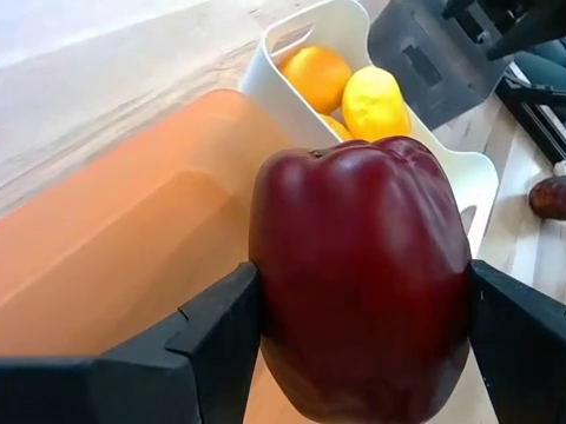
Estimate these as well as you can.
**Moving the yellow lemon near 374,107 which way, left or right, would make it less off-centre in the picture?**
left

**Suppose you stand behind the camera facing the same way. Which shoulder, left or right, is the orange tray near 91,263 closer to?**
left

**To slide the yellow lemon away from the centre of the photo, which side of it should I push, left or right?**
left

